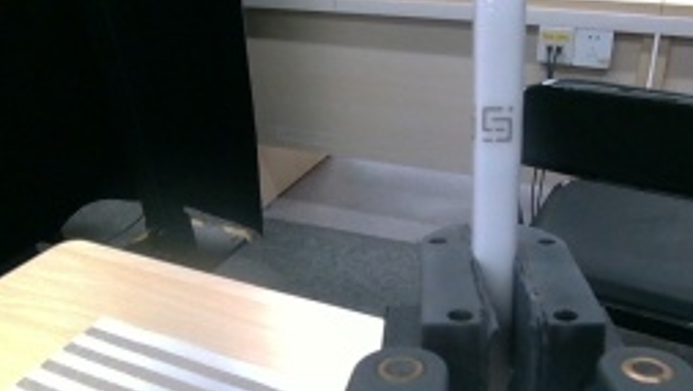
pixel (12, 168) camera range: 5.3ft
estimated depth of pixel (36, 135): 5.5ft
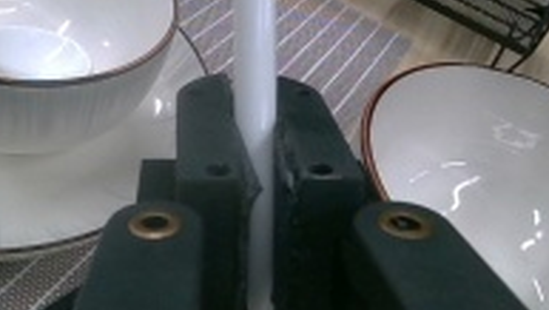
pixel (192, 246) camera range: 0.2ft
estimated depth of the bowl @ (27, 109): 0.6ft
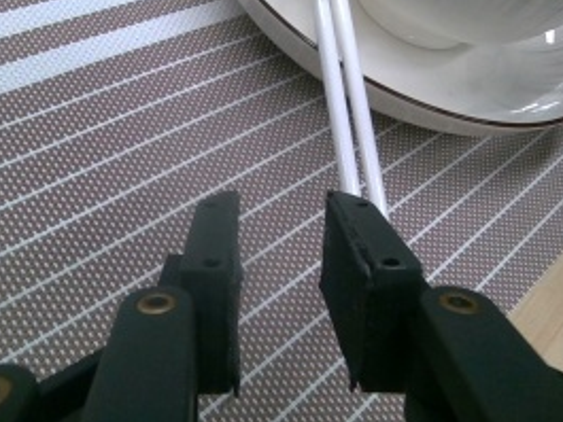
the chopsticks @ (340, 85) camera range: 0.5ft
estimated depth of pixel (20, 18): 0.5ft
